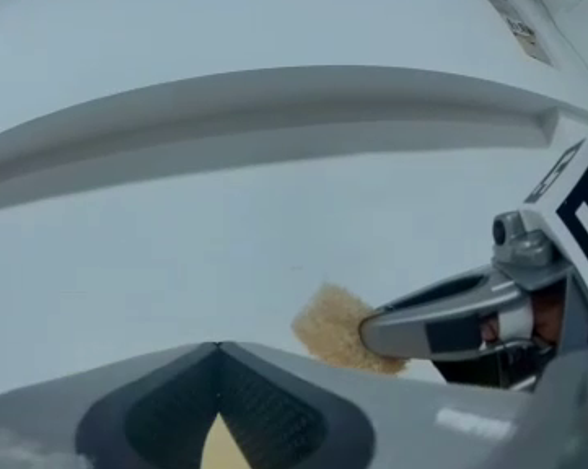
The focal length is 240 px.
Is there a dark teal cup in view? No, there isn't one.
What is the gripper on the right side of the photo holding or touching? It is touching a tan, rough-textured piece that looks like a sponge or scrubber.
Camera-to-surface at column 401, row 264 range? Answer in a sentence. It's roughly 24.6 inches from the lens.
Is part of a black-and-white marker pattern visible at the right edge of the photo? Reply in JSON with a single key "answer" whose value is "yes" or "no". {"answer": "yes"}
